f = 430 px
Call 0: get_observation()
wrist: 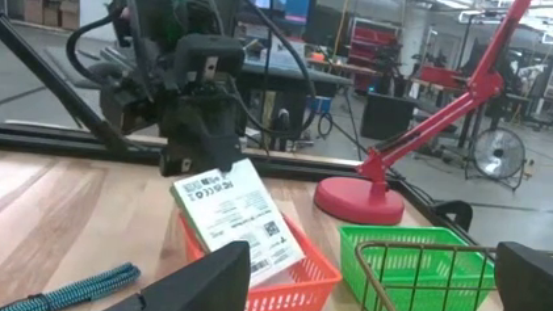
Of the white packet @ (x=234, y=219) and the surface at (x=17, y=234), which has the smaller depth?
The nearer one is the white packet @ (x=234, y=219).
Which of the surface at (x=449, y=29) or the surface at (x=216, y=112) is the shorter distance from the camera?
Going with the surface at (x=216, y=112).
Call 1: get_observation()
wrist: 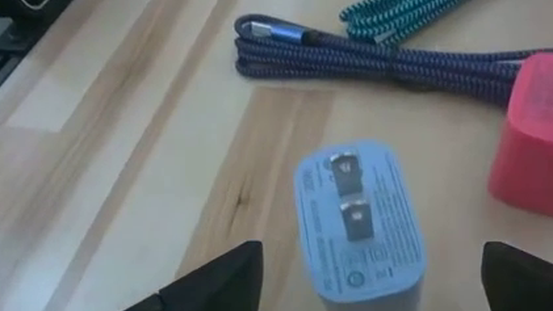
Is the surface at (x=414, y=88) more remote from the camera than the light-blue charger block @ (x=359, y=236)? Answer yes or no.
yes
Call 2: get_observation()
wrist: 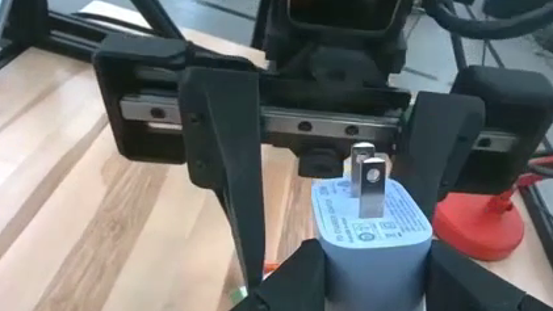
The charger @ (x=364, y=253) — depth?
Close to 0.09 m.
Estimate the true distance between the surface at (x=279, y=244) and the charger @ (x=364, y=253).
Close to 0.36 m.
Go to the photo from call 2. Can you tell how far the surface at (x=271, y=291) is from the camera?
Around 0.07 m.
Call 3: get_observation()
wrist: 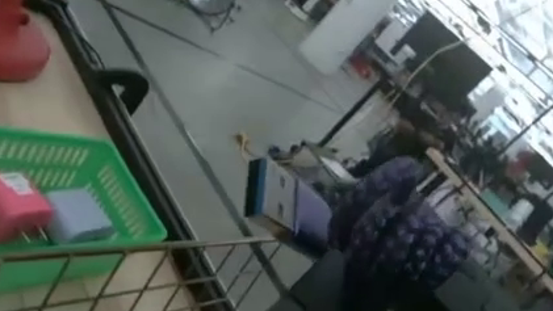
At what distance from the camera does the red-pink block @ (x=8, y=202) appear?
Approximately 0.32 m.
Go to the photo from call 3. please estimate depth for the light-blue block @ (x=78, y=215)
The camera is 0.36 m from the light-blue block @ (x=78, y=215).
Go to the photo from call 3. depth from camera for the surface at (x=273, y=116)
The camera is 3.77 m from the surface at (x=273, y=116).
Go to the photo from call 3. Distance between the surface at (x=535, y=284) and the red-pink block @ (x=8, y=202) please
About 2.90 m, straight-line.
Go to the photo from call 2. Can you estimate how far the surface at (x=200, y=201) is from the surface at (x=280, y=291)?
Around 0.40 m, point to point.
